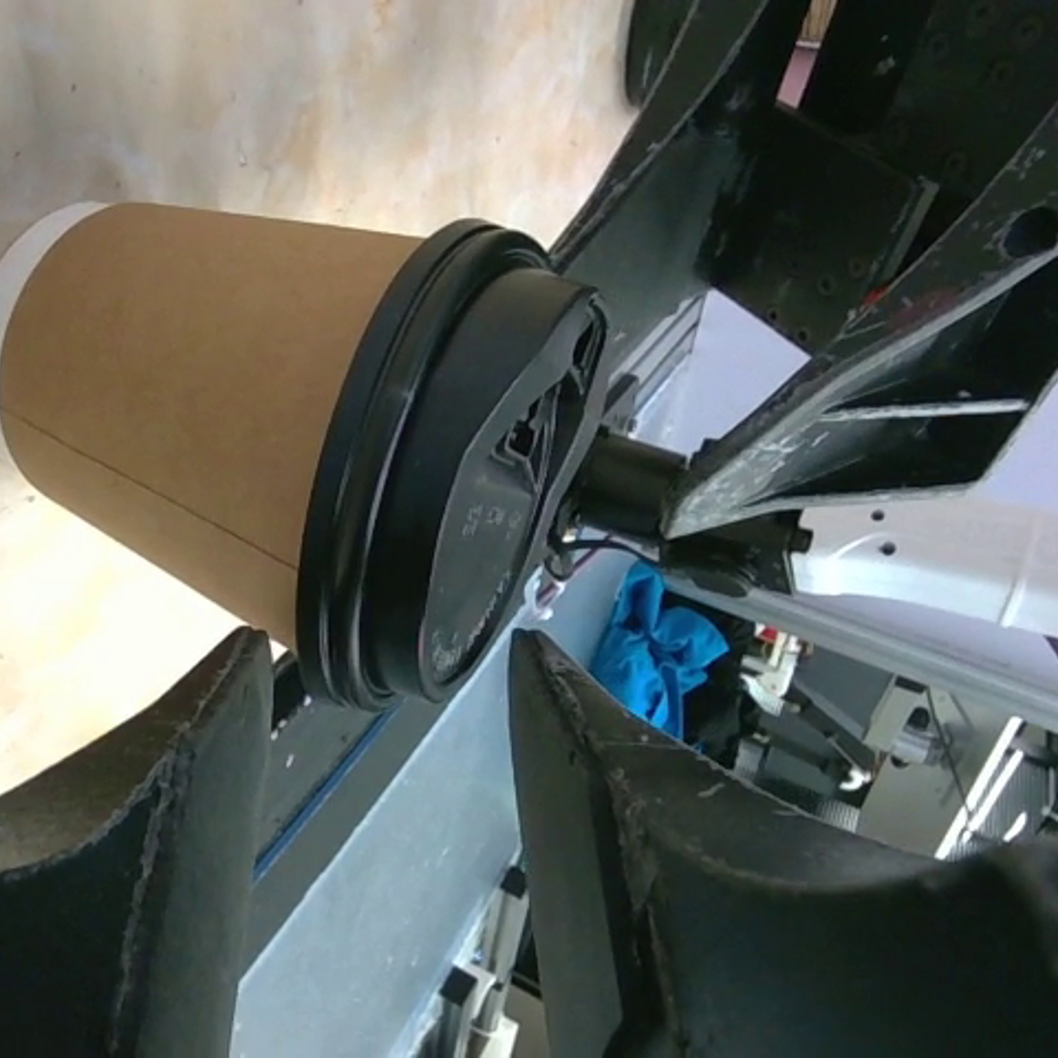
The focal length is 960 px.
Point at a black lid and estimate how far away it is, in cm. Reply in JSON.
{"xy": [466, 413], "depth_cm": 13.7}
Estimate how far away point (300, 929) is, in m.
0.446
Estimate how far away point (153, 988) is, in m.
0.072
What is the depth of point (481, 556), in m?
0.155
